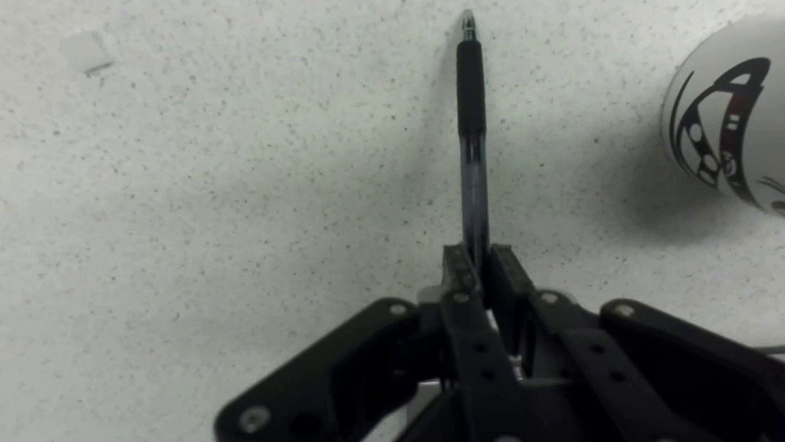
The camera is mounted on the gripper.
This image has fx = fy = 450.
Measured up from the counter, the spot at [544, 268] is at 0 centimetres.
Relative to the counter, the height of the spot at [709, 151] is 4 centimetres.
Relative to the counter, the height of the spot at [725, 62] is 3 centimetres.
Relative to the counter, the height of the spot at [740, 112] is 5 centimetres.
